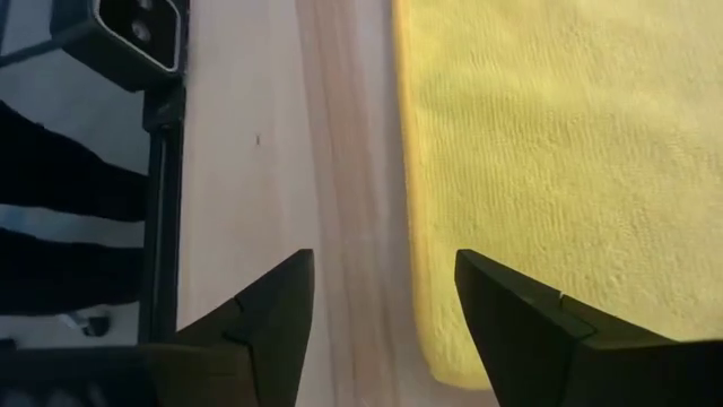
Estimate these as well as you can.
Verify: TCP axis passes within 50 mm of the yellow cloth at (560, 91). No
Does the TCP fall short of the yellow cloth after 30 mm along its heading? Yes
